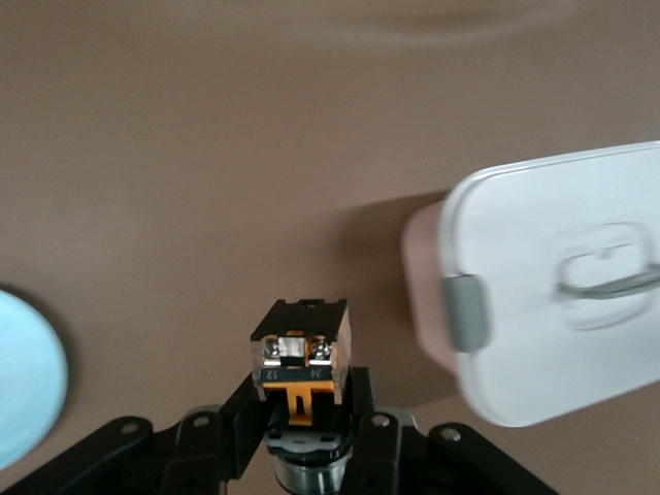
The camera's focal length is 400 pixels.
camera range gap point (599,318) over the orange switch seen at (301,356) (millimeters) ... 255
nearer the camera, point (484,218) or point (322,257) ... point (484,218)
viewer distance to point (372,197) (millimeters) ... 475
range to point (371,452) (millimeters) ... 99
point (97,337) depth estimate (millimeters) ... 403
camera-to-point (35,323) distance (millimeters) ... 378
